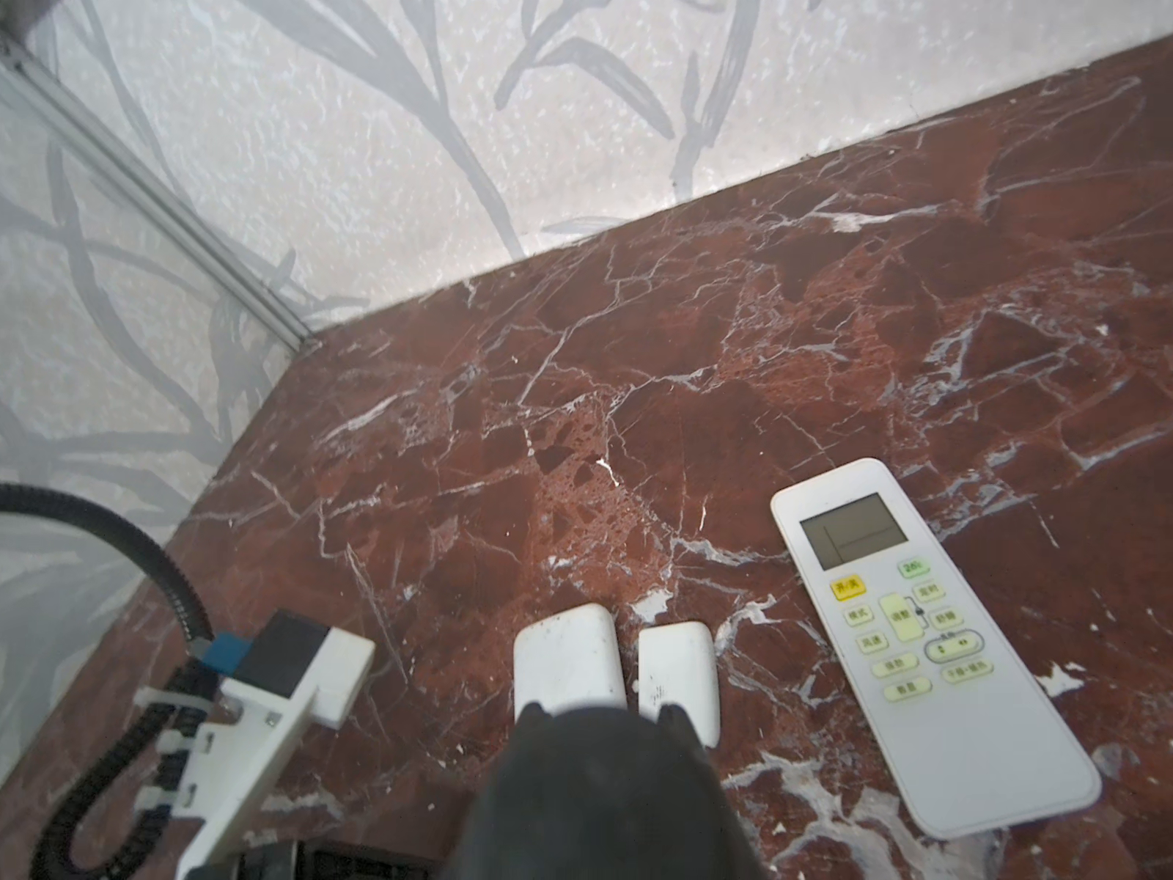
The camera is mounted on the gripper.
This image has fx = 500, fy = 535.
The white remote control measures 5.5 cm across.
